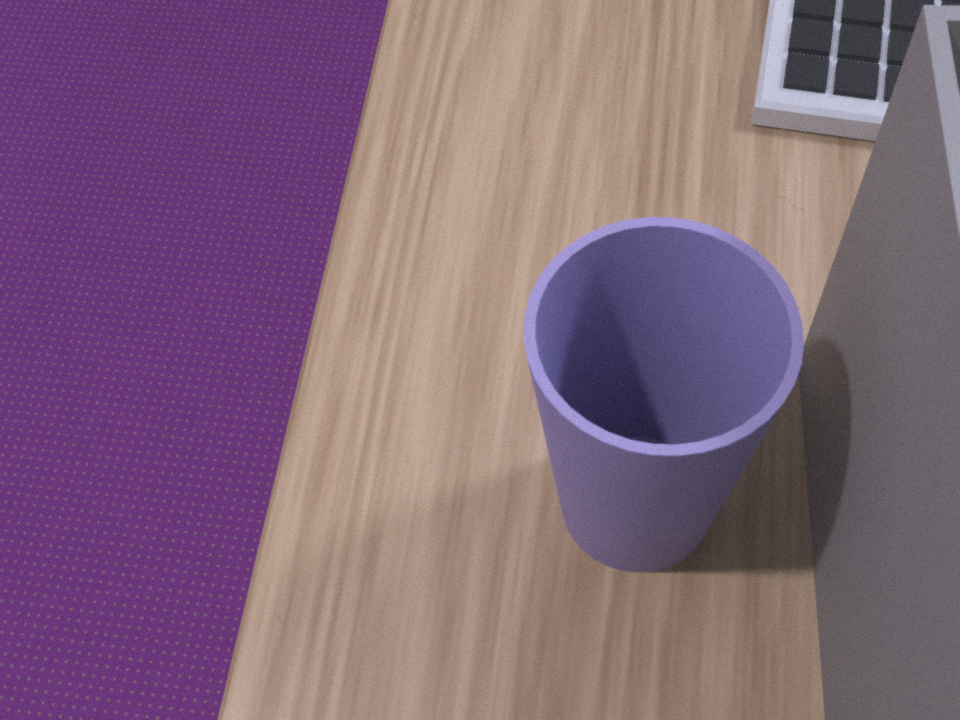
What is the true 3D distance from the cup at column 656, row 375 to the spot at column 862, row 382?
=> 0.071 metres
camera to the spot at column 779, row 231 distance pls
=> 0.472 metres
Find the depth of the spot at column 666, row 328.
=> 0.377 metres
